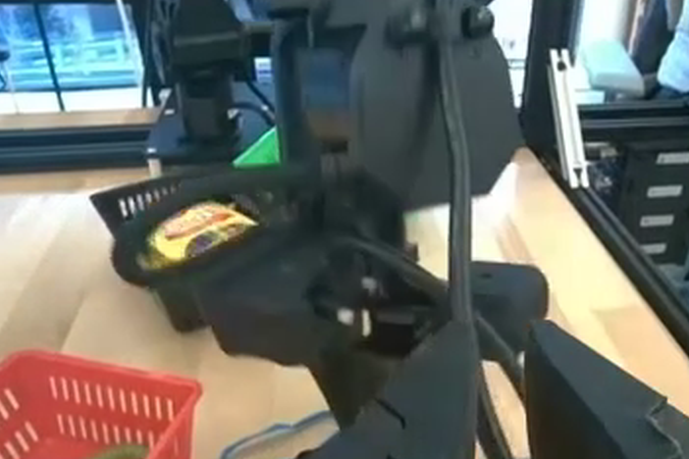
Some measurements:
The scene depth at the red basket at pixel (59, 407) is 349 mm.
In this image, the red basket at pixel (59, 407) sits on the gripper's left.
For the fingers to point right at the red basket at pixel (59, 407), the wrist-cam view says move down.
